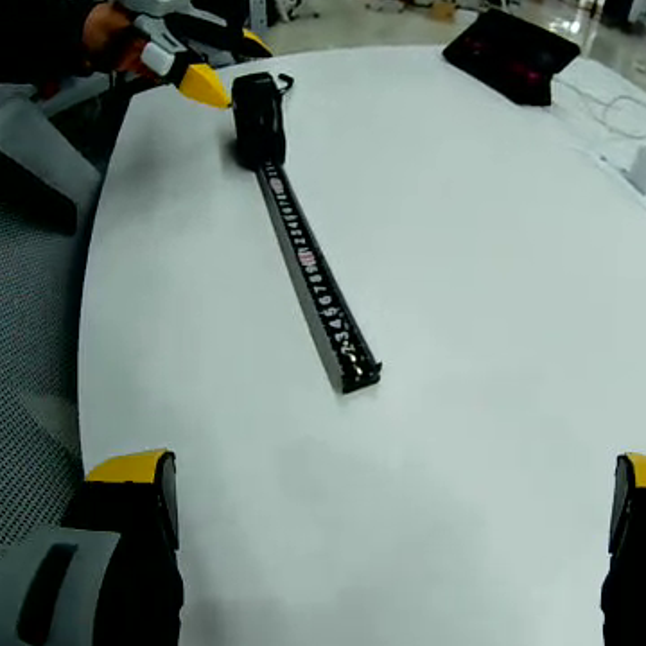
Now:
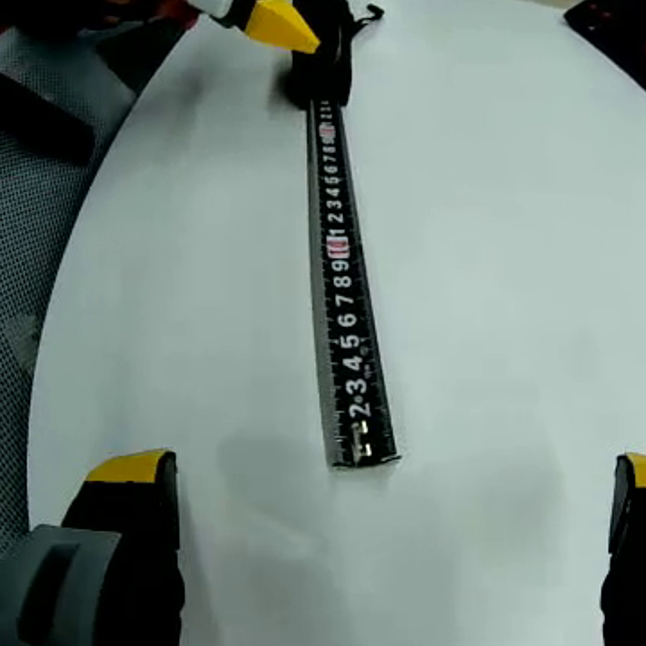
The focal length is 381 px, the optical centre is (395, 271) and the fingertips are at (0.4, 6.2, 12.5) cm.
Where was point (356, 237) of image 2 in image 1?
[319, 254]
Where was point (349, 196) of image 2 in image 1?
[306, 227]
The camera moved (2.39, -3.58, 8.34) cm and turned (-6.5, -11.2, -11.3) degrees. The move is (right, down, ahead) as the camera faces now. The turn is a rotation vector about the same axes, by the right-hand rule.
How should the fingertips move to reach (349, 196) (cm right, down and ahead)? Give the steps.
Match in image 1: (306, 227)
Lens distortion: small
Without the rotation = (306, 227) rotated by (6.5, 11.2, 11.3) degrees = (395, 175)
Shift in x = 395 − 349 = 46 px
Pixels from centre = 395 − 395 = 0 px
Depth = (focal length × move right − pixels from centre × move ahead) / shift = (381 × 2.39 − 0 × 8.34) / 46 = (910.59 − 0) / 46 = 910.59 / 46 = 19.8 cm
Right of the camera = (x − centre x) × depth / focal length = (349 − 395) × 19.8 / 381 = -2.4 cm
Down from the camera = (y − centre y) × depth / focal length = (196 − 271) × 19.8 / 381 = -3.9 cm
Offset = (right, down, depth) − fingertips = (-2.4, -3.9, 19.8) − (0.4, 6.2, 12.5) = (-2.8, -10.1, 7.3) cm
Between the fingers? no
